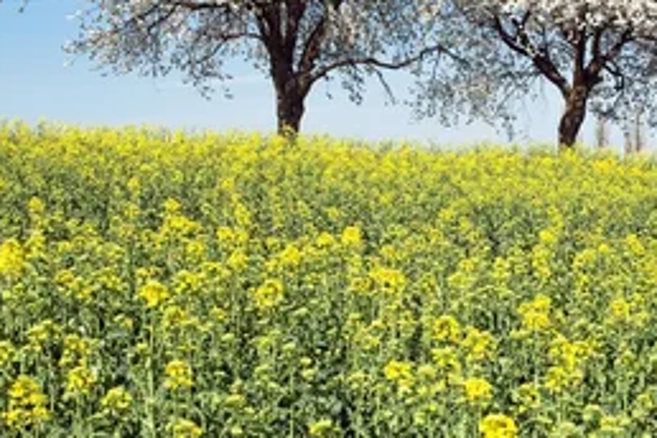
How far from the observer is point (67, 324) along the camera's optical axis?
34.7 feet

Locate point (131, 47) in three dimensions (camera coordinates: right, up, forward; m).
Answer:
(-7.05, 6.16, 40.51)

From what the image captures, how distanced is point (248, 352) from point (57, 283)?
242 cm

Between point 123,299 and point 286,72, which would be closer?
point 123,299

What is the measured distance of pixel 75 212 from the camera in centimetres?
1753

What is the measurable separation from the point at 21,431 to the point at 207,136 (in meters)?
23.3

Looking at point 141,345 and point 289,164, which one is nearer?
point 141,345

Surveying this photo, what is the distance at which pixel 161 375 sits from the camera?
9408 millimetres

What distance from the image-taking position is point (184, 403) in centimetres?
805

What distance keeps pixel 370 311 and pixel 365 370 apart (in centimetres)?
250

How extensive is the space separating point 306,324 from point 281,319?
0.24 metres

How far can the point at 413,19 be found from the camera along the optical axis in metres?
39.5

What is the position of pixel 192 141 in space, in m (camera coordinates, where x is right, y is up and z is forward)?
(-3.56, 2.05, 29.75)

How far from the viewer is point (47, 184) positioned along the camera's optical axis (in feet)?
62.1

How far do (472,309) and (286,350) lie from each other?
3.23 m

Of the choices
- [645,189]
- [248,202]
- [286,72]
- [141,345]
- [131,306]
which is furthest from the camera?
[286,72]

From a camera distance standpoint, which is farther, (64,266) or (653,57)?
(653,57)

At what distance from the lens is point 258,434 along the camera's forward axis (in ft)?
24.1

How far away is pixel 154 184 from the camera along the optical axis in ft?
64.2

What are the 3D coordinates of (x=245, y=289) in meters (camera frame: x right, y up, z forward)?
(-0.84, -0.71, 11.62)

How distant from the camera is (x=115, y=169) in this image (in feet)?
67.7

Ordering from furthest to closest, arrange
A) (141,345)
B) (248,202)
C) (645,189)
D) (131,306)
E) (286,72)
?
(286,72)
(645,189)
(248,202)
(131,306)
(141,345)

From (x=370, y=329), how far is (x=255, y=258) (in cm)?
317
